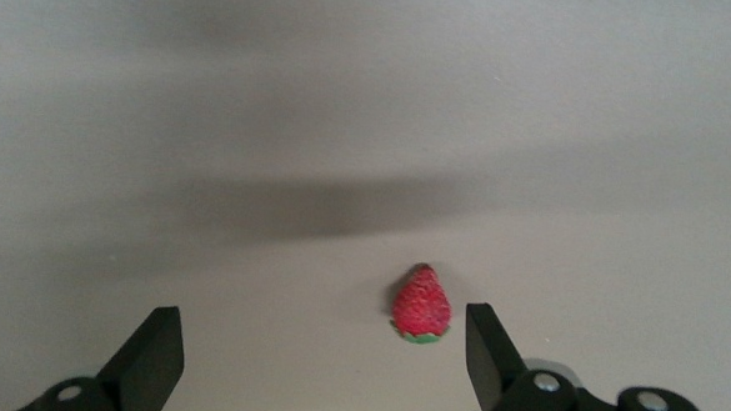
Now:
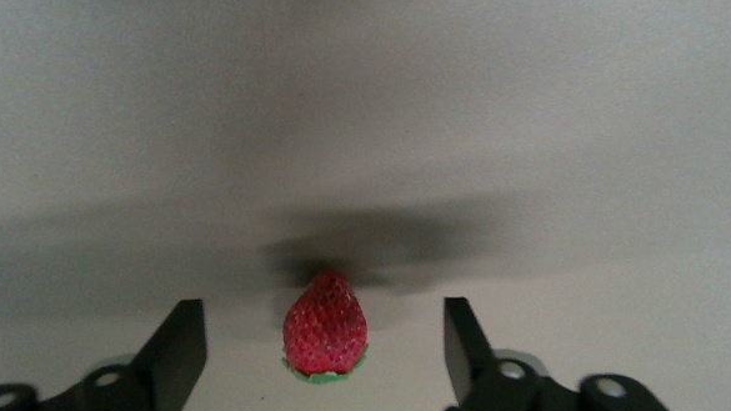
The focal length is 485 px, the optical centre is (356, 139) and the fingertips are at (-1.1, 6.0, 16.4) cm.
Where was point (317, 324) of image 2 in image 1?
[421, 300]
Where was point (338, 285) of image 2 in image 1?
[432, 276]
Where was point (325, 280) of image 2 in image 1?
[423, 273]
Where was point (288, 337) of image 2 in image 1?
[399, 310]
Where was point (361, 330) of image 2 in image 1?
[448, 308]
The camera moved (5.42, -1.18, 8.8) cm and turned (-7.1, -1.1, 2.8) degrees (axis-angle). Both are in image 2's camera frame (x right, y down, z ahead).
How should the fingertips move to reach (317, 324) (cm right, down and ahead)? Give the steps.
Same point in image 1: (421, 300)
Lens distortion: small
With the camera's turn undone = (421, 300) rotated by (7.1, 1.1, -2.8) degrees = (434, 233)
Shift in x = 434 - 317 = 117 px
Pixels from centre = 434 - 356 = 78 px
Depth = (focal length * move right - pixels from centre * move ahead) / shift = (485 * 5.42 - 78 * 8.8) / 117 = (2628.7 - 686.4) / 117 = 1942.3 / 117 = 16.6 cm
Right of the camera = (x - centre x) * depth / focal length = (317 - 356) * 16.6 / 485 = -1.3 cm
Down from the camera = (y - centre y) * depth / focal length = (324 - 139) * 16.6 / 485 = 6.3 cm
Offset = (right, down, depth) - fingertips = (-1.3, 6.3, 16.6) - (-1.1, 6.0, 16.4) = (-0.2, 0.3, 0.2) cm
Between the fingers? yes
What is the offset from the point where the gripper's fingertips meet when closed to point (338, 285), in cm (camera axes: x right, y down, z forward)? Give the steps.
Same point in image 1: (432, 276)
Lens distortion: small
With the camera's turn undone = (432, 276) rotated by (7.1, 1.1, -2.8) degrees = (444, 209)
Shift in x = 444 - 338 = 106 px
Pixels from centre = 444 - 356 = 88 px
Depth = (focal length * move right - pixels from centre * move ahead) / shift = (485 * 5.42 - 88 * 8.8) / 106 = (2628.7 - 774.4) / 106 = 1854.3 / 106 = 17.5 cm
Right of the camera = (x - centre x) * depth / focal length = (338 - 356) * 17.5 / 485 = -0.6 cm
Down from the camera = (y - centre y) * depth / focal length = (285 - 139) * 17.5 / 485 = 5.3 cm
Offset = (right, down, depth) - fingertips = (-0.6, 5.3, 17.5) - (-1.1, 6.0, 16.4) = (0.5, -0.7, 1.1) cm
Between the fingers? maybe
